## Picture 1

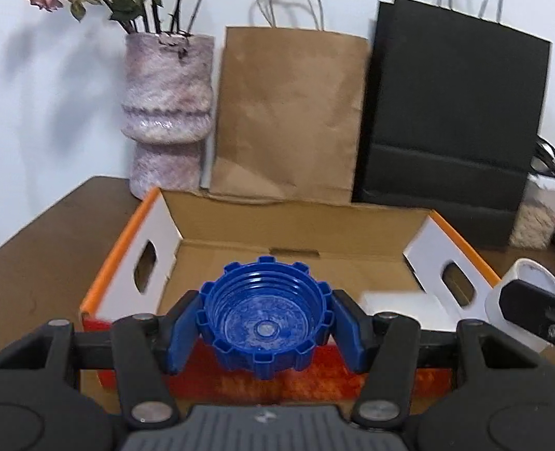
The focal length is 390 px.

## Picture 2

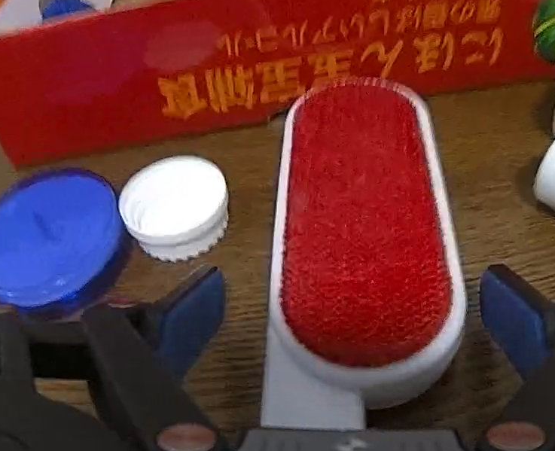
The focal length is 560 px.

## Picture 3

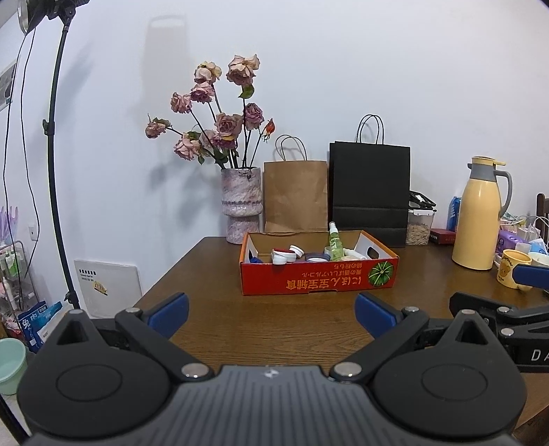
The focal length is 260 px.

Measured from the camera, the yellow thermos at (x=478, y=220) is 55.0 cm away.
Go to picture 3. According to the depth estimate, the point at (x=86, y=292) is 106.2 cm from the camera.
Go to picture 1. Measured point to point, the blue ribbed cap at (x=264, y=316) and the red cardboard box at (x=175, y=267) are 26.9 cm apart.
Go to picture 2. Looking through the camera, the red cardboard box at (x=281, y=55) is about 22.5 cm away.
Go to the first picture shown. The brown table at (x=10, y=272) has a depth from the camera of 34.0 cm.
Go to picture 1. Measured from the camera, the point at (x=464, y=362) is 7.7 cm away.
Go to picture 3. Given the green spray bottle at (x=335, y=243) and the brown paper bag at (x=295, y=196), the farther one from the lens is the brown paper bag.
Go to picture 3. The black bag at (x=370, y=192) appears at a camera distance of 76.5 cm.
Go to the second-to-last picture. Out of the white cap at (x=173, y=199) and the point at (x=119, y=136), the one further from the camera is the point at (x=119, y=136).
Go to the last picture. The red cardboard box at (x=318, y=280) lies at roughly 50.3 cm from the camera.
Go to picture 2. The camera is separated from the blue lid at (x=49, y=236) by 19.9 cm.
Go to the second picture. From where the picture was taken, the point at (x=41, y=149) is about 25.1 cm away.
